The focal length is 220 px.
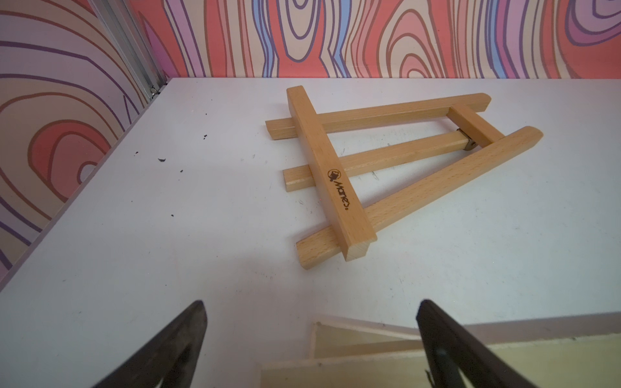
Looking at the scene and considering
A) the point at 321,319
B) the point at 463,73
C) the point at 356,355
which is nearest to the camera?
the point at 356,355

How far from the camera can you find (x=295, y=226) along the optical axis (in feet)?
0.655

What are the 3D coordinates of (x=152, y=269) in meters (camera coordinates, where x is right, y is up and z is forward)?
(-0.129, -0.060, 0.176)

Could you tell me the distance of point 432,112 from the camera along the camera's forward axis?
26.4cm

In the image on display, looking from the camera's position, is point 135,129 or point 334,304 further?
point 135,129

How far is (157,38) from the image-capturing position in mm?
365

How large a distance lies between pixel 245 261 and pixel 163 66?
0.408 m

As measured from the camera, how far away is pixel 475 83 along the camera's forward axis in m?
0.361

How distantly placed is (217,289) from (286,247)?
2.37 inches

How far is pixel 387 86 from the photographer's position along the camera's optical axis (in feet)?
1.154

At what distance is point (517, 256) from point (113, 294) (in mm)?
325

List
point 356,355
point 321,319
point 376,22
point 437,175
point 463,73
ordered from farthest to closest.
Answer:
point 463,73 → point 376,22 → point 437,175 → point 321,319 → point 356,355

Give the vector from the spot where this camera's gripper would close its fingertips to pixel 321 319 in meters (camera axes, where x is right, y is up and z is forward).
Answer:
(0.007, -0.036, 0.059)

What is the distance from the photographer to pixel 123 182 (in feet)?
0.762

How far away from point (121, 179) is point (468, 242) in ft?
1.148

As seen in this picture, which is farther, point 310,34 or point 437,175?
point 310,34

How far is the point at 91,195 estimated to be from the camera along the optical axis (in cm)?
22.2

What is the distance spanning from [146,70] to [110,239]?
318 mm

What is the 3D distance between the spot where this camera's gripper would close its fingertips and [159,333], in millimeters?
56

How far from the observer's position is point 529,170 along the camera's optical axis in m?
0.241

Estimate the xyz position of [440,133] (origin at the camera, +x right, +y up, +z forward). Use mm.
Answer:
(165, 69, 280)

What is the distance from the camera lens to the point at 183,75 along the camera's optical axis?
16.06 inches

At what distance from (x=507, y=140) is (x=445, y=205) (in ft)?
0.300

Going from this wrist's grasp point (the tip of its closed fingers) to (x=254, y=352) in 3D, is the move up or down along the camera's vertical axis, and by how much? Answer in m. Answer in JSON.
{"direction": "down", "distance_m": 0.050}

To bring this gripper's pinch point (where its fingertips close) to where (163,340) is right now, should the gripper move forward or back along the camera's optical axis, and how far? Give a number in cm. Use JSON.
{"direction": "back", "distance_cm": 2.5}

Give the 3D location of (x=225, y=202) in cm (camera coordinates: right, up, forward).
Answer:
(-8.6, -1.1, 21.6)

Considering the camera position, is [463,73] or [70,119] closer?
[70,119]
